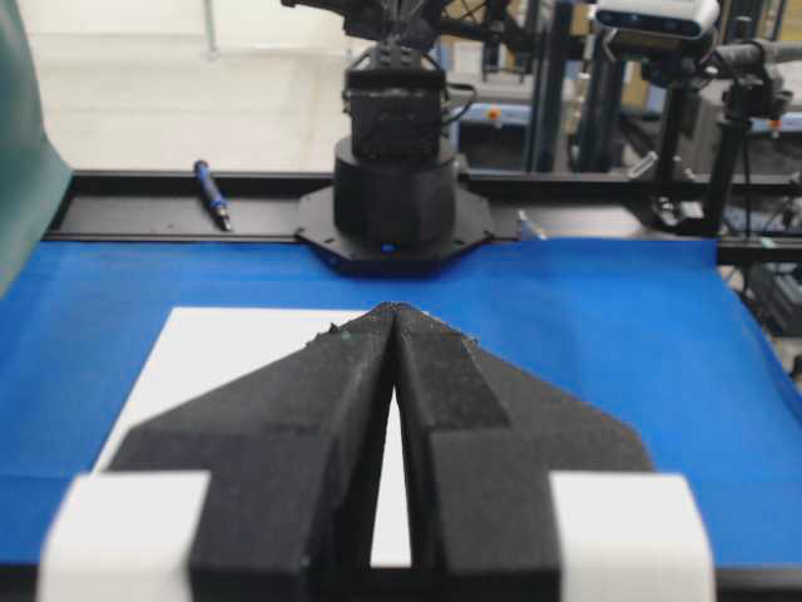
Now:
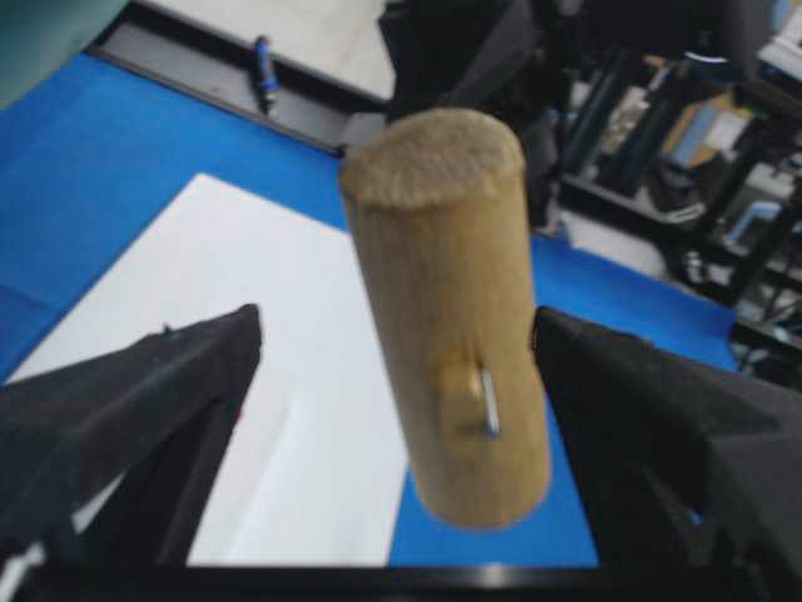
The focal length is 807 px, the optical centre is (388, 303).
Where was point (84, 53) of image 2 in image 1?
[43, 241]
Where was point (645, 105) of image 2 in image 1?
[587, 75]
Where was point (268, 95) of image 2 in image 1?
[220, 212]
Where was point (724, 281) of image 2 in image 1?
[699, 213]
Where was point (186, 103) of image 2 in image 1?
[146, 249]
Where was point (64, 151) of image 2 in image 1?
[49, 335]
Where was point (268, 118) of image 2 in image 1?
[226, 233]
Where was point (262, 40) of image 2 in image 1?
[200, 164]
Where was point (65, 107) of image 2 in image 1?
[40, 296]
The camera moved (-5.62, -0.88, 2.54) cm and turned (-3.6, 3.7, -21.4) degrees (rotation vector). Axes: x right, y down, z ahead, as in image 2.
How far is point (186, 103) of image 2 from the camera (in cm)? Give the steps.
Match in image 1: (146, 249)
Lens distortion: small
With the camera's turn undone = (146, 249) rotated by (3.6, -3.7, 21.4) degrees = (134, 100)
Parallax in x = 134 - 186 = -52 px
Pixels from centre = 134 - 388 = -254 px
Depth = (focal length × move right - pixels from centre × move ahead) / parallax = (807 × (-5.62) - (-254) × 2.54) / (-52) = (-4535.34 - (-645.16)) / (-52) = -3890.18 / (-52) = 74.8 cm
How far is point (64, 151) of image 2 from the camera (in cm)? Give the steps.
Match in image 1: (49, 335)
Lens distortion: small
With the camera's turn undone = (49, 335) rotated by (3.6, -3.7, 21.4) degrees = (7, 146)
Parallax in x = 7 - 64 = -57 px
Pixels from centre = 7 - 388 = -381 px
Depth = (focal length × move right - pixels from centre × move ahead) / parallax = (807 × (-5.62) - (-381) × 2.54) / (-57) = (-4535.34 - (-967.74)) / (-57) = -3567.6 / (-57) = 62.6 cm
